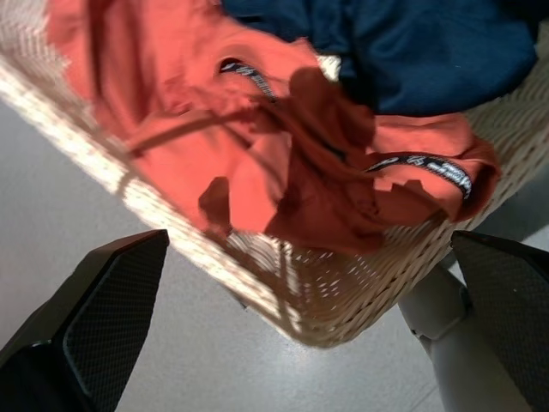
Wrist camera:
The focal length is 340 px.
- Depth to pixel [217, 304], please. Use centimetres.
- about 63.5 cm
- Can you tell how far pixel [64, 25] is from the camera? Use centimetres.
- about 20.5 cm
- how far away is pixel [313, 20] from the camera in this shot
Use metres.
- about 0.204 m
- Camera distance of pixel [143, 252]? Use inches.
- about 3.6 in
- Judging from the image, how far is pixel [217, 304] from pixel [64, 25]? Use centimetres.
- about 52.1 cm
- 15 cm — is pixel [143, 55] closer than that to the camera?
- no
